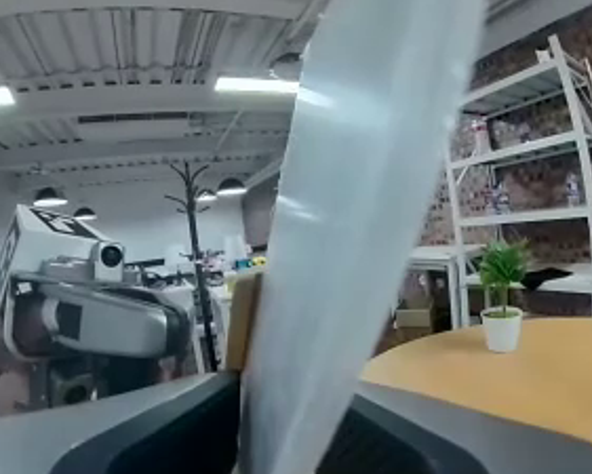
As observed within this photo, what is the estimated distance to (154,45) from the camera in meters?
2.62

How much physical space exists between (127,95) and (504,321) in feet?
13.11

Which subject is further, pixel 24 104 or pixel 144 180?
pixel 144 180

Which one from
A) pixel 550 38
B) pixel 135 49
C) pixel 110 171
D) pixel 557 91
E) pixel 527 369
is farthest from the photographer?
pixel 110 171

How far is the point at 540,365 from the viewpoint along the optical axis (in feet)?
2.08

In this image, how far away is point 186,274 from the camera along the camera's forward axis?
2791 mm

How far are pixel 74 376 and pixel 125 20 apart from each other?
10.006 ft

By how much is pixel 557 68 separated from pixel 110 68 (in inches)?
152.83

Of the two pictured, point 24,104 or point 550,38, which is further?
point 24,104

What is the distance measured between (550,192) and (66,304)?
9.517 ft

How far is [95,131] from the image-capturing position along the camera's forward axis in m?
3.69

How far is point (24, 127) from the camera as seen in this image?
3.48m

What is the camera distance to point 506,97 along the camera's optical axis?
6.771ft

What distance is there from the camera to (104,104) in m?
3.16

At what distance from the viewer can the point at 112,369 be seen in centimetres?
19.7

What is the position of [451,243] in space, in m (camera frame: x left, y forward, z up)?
(-1.634, 3.161, -0.074)

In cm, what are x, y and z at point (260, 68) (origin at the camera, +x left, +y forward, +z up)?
(41.3, 343.9, 198.2)

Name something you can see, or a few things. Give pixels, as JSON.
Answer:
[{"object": "card", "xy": [371, 116]}]
